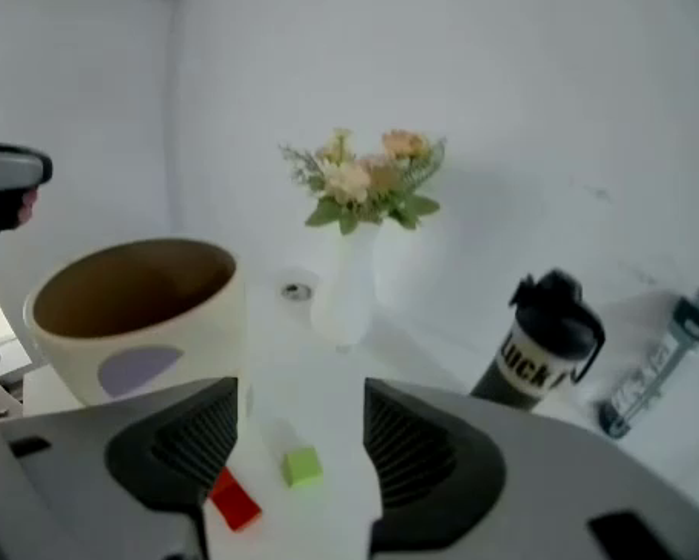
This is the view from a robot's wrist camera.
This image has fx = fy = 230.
Question: Work out how far the point at <160, 195> is from the camera's viewpoint. Give it in centimeters. Roughly is fine. Return JSON.
Answer: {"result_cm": 91}

Question: How far into the scene is the small green cube at <301, 464>, counting from the camera (centimeters)? Roughly is fine. Return JSON.
Answer: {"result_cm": 18}

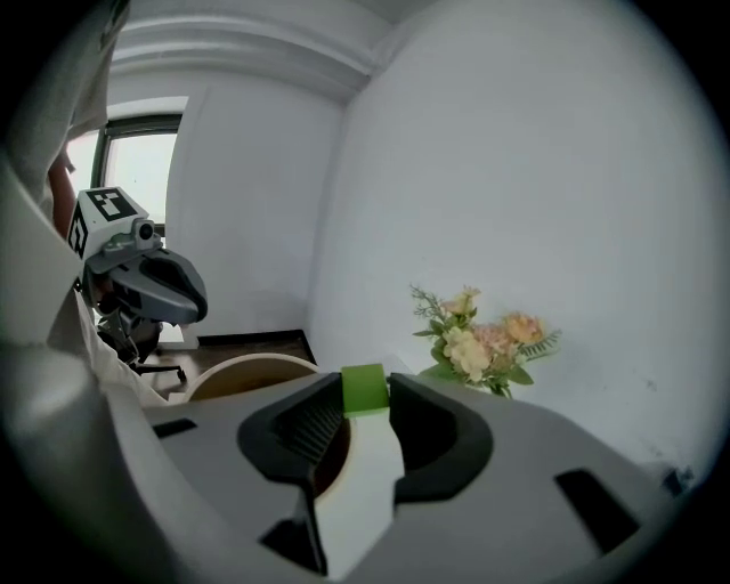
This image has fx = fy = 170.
Question: Work out how far the point at <268, 224> is from the camera's viewpoint. Give it in centimeters. Roughly is fine. Return JSON.
Answer: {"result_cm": 103}

Question: How far into the scene is the point at <220, 283>, counting from the camera (centimeters)? Roughly is fine. Return JSON.
Answer: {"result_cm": 104}

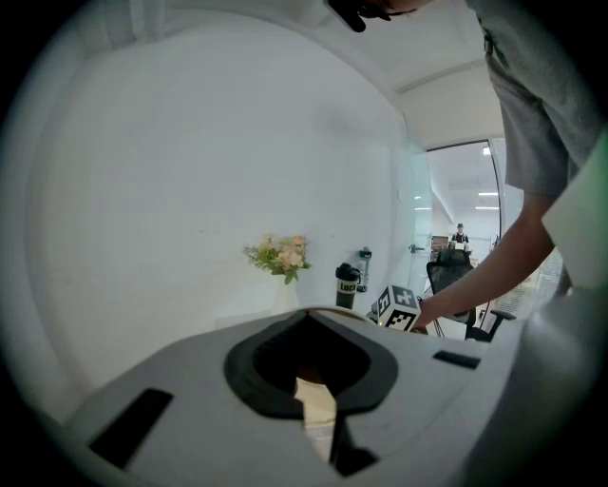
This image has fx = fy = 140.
Question: Work out how far the point at <271, 247> is from the camera's viewpoint. Give it in centimeters. Roughly is fine. Return JSON.
Answer: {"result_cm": 38}

Question: How far into the scene is the point at <351, 289>, counting from the camera (centimeters)? Roughly is fine. Return JSON.
Answer: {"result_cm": 51}

